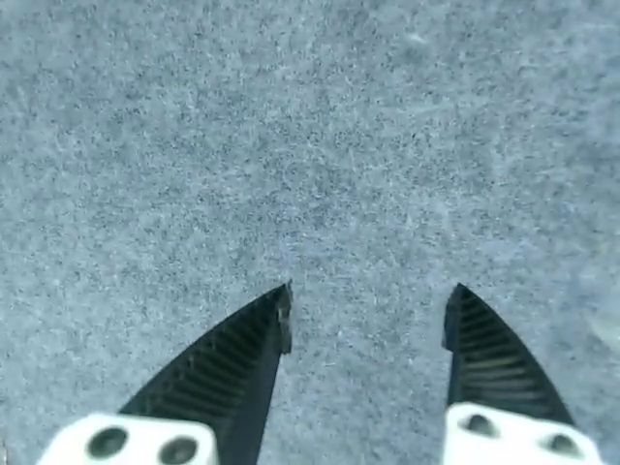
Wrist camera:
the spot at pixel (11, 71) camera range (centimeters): 19
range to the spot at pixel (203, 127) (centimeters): 17
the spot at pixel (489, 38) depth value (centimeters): 14
